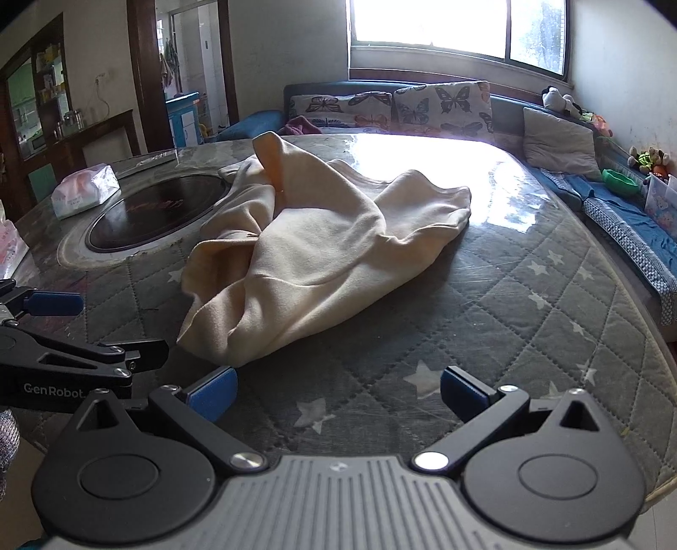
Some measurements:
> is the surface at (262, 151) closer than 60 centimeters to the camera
yes
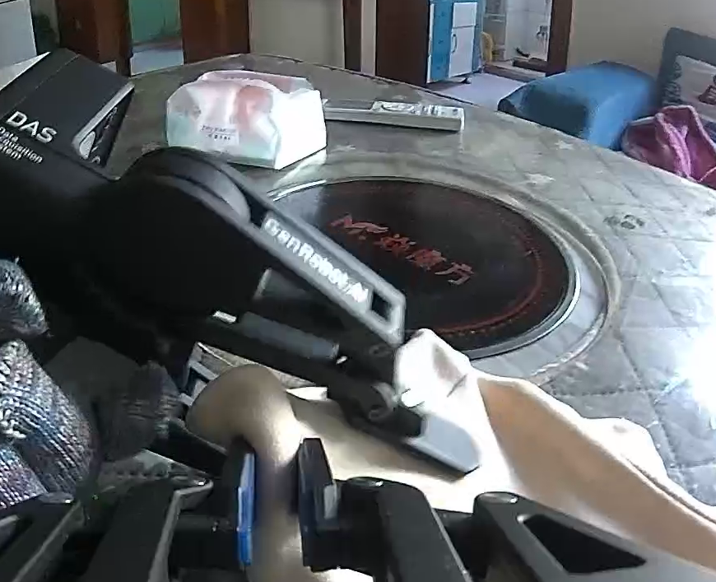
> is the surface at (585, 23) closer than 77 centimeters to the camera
no
